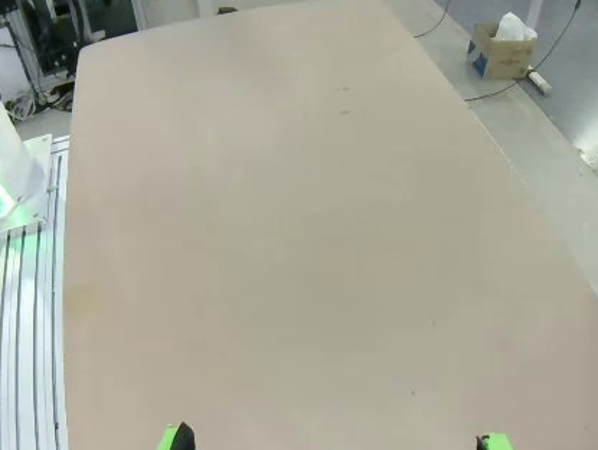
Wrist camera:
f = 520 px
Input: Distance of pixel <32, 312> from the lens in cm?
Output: 71.6
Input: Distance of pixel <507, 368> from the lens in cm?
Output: 49.0
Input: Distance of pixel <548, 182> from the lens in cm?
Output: 191.4
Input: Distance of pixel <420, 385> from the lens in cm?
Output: 48.4
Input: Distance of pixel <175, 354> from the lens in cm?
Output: 51.4
